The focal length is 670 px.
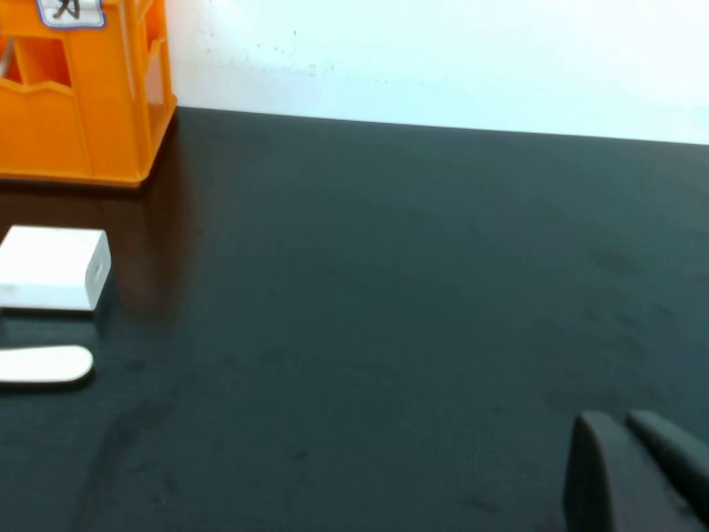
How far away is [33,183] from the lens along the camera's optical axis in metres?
0.48

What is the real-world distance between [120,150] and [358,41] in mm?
219

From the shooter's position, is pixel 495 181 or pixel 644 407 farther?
pixel 495 181

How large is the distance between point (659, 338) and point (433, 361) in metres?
0.15

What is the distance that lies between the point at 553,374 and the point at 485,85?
30.5 centimetres

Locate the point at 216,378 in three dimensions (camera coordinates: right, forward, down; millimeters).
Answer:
(-73, 363, 53)

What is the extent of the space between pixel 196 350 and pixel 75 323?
71 millimetres

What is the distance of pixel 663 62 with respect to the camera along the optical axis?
0.59 meters

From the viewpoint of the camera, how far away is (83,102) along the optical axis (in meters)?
0.44

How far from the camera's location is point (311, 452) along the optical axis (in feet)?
1.09

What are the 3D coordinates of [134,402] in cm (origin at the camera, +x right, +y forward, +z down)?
(-11.1, 34.5, 6.2)

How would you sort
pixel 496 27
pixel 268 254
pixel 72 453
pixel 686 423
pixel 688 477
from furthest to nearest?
pixel 496 27 → pixel 268 254 → pixel 686 423 → pixel 72 453 → pixel 688 477

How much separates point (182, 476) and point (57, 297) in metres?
0.13

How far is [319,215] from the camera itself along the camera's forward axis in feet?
1.59

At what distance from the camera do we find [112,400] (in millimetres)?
345

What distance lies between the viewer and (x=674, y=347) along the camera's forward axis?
0.42 m

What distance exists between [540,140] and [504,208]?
128 millimetres

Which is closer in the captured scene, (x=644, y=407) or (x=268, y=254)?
(x=644, y=407)

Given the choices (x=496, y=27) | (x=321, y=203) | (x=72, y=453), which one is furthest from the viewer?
(x=496, y=27)

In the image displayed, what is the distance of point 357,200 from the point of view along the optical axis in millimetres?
507

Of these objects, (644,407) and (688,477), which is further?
(644,407)

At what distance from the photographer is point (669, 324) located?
1.420 ft

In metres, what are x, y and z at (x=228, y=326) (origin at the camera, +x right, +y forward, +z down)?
(-0.072, 0.393, 0.027)
